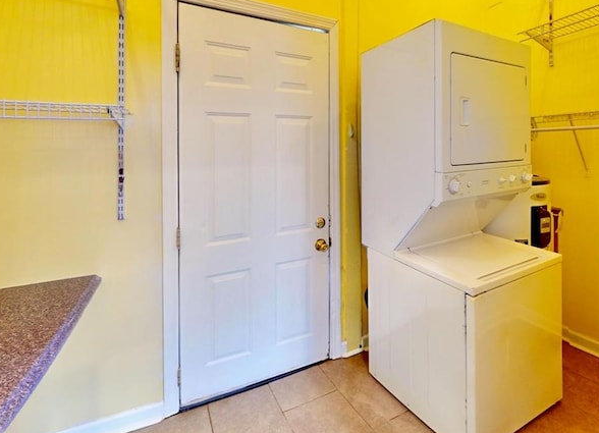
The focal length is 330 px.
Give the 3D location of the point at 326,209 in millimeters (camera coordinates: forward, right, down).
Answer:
(2124, 172, -45)

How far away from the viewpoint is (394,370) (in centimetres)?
186

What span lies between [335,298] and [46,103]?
1.82 metres

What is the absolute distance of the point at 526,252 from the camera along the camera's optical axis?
5.68 ft

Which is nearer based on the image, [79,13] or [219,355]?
[79,13]

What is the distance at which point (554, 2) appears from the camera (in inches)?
92.1

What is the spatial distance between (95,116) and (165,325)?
1.04 metres

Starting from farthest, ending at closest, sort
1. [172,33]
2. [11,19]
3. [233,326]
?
1. [233,326]
2. [172,33]
3. [11,19]

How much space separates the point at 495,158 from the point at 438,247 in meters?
0.53

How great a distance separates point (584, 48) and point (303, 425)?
291 centimetres

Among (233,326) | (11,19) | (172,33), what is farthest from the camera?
(233,326)

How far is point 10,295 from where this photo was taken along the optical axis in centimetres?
129

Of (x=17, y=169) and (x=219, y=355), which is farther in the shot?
(x=219, y=355)

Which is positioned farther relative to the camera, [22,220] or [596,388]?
[596,388]

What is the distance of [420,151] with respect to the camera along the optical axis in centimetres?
156

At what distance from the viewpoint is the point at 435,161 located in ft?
4.86

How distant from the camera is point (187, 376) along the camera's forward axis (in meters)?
1.79

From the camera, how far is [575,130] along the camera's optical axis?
226 centimetres

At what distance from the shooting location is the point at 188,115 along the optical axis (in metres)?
1.68

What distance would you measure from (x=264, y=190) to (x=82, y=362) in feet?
3.94

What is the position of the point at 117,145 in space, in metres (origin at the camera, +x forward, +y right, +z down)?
(1.53, -0.83, -0.33)

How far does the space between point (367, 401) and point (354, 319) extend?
1.74 ft

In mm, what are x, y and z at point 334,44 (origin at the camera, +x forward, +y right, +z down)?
(2039, 215, -1054)
